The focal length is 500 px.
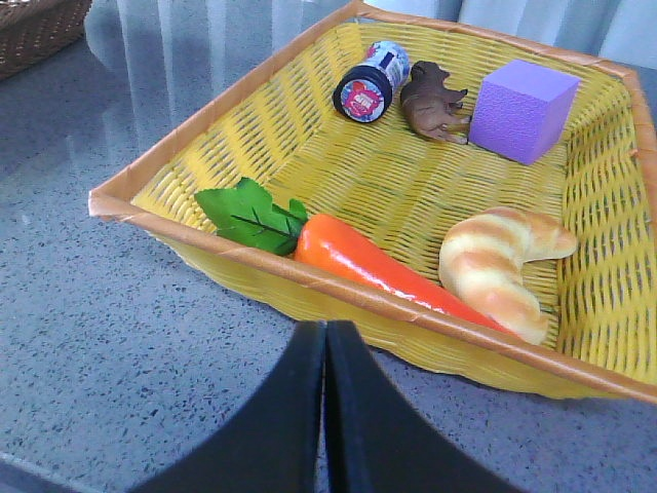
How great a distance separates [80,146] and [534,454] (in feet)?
1.262

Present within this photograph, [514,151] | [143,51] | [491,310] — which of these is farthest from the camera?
[143,51]

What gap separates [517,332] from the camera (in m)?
0.267

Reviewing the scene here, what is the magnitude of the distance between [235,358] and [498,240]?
0.167 m

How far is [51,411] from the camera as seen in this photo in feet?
0.815

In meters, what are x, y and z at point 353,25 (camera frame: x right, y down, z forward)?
(0.028, -0.208, 0.506)

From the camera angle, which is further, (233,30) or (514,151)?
(233,30)

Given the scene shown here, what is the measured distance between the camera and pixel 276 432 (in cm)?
7.0

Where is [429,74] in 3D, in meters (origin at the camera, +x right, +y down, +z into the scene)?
(0.097, -0.149, 0.471)

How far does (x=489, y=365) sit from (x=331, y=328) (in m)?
0.152

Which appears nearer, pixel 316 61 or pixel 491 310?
pixel 491 310

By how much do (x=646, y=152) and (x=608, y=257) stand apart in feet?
0.335

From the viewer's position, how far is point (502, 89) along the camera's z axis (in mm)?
412

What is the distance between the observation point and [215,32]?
2.019ft

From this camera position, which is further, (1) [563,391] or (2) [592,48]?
(2) [592,48]

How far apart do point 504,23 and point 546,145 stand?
29.6cm

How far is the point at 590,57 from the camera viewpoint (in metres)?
0.482

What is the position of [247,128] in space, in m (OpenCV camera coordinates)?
(-0.054, -0.074, 0.356)

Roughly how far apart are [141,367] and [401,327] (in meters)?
0.141

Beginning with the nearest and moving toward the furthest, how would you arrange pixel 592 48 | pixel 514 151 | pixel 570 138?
pixel 514 151 → pixel 570 138 → pixel 592 48

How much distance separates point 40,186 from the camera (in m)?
0.368

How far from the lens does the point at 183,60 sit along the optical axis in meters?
0.550

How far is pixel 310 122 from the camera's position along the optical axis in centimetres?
43.6
